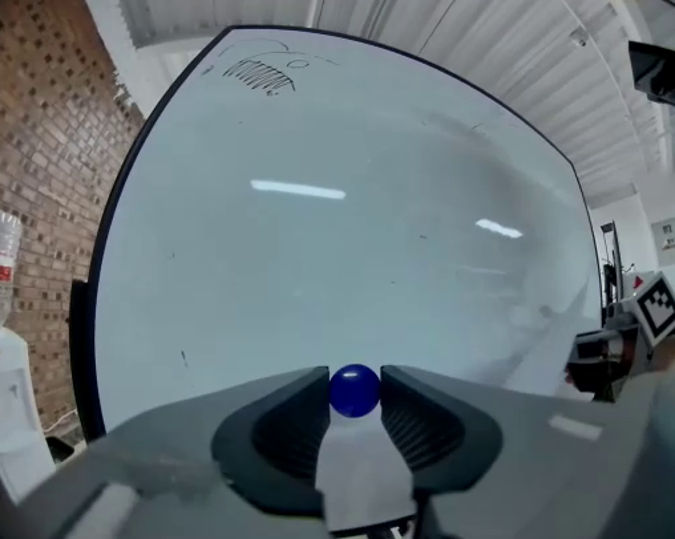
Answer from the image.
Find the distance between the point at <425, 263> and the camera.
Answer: ~22.7 cm.
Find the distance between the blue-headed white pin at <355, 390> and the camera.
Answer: ~9.9 cm.
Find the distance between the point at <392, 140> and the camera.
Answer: ~24.7 cm.
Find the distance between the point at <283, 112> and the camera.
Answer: ~22.3 cm.
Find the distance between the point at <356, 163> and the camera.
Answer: ~23.0 cm.
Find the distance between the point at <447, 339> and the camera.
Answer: ~22.0 cm.
